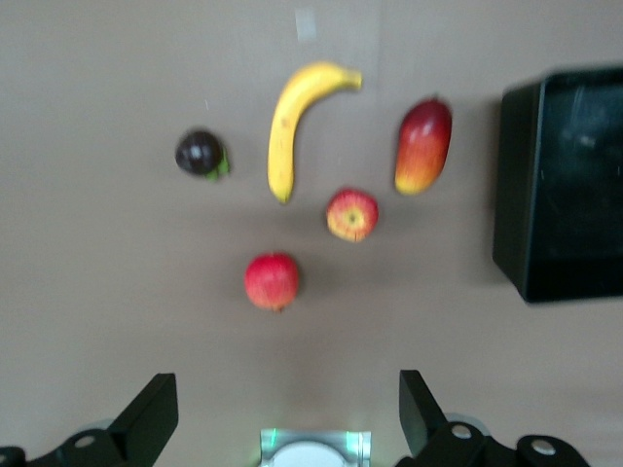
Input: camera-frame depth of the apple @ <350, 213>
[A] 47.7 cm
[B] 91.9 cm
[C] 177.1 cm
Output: A
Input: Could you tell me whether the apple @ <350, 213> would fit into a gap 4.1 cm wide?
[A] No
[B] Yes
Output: A
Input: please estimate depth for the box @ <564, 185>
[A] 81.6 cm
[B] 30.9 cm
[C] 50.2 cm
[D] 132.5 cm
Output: C
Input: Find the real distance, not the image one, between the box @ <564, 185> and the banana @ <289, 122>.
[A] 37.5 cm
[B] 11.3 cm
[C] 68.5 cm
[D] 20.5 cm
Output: A
